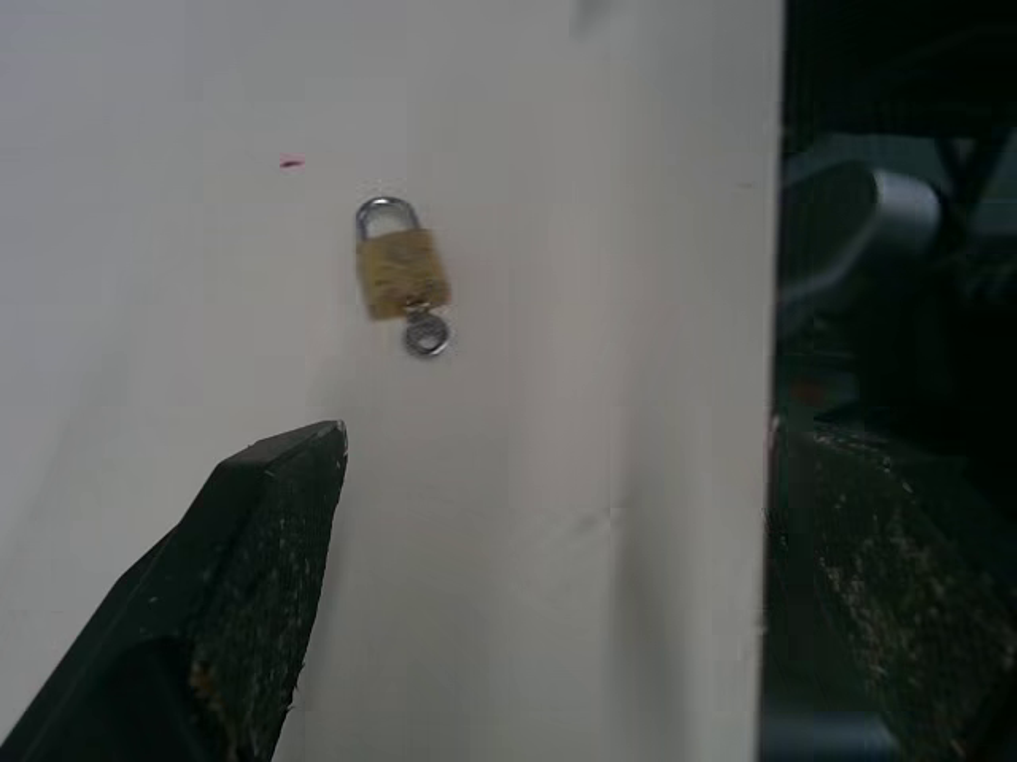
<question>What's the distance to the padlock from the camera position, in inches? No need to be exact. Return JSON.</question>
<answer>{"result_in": 7}</answer>
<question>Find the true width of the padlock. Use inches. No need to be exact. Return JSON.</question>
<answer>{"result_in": 1}</answer>
